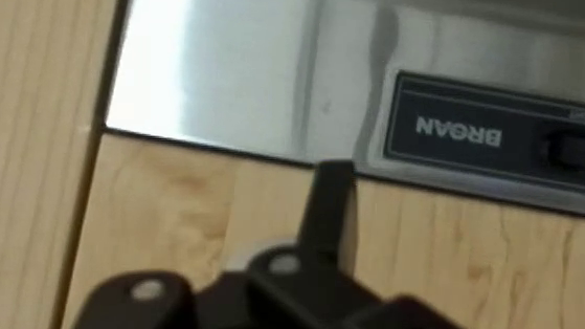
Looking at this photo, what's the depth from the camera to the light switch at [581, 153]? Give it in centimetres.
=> Roughly 24.9 cm.
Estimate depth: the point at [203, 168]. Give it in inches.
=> It's about 10.9 in away.
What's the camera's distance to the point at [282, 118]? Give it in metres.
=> It's about 0.270 m away.
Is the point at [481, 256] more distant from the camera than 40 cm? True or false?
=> False
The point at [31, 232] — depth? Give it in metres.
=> Estimated at 0.286 m.
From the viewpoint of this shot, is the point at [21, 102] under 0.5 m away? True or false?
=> True
